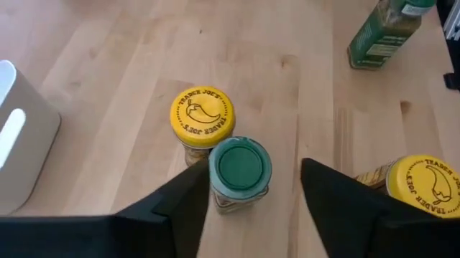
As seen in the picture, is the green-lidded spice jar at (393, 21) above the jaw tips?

yes

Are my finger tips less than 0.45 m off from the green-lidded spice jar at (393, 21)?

yes

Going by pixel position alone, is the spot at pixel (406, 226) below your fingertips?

yes

